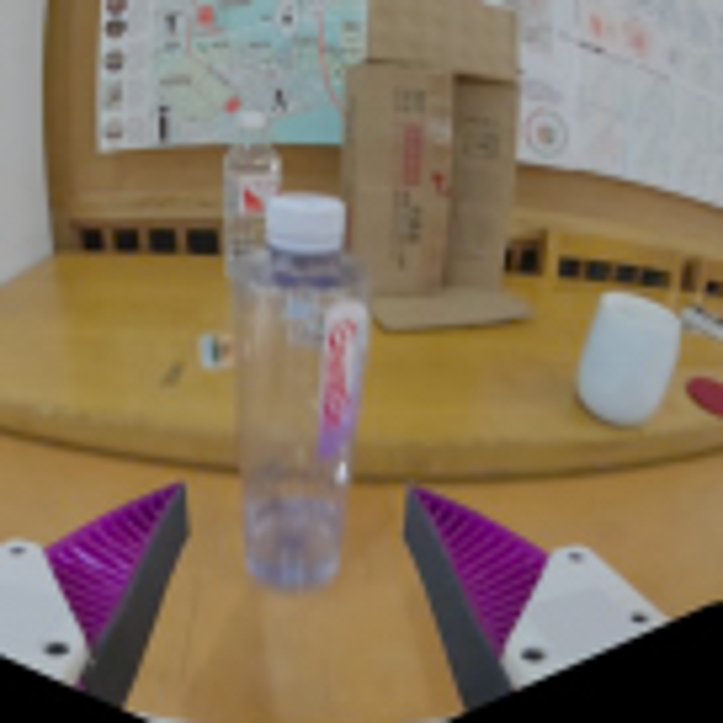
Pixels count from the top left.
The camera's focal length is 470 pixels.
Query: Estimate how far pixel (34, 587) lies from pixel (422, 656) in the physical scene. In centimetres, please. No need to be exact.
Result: The real-world distance between pixel (422, 656) and pixel (34, 587) is approximately 23 cm.
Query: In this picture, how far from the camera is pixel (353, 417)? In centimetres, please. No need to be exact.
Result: Relative to the camera, pixel (353, 417) sits at a depth of 22 cm.
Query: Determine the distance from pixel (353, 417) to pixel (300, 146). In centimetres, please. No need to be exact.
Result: The actual distance between pixel (353, 417) and pixel (300, 146) is close to 62 cm.
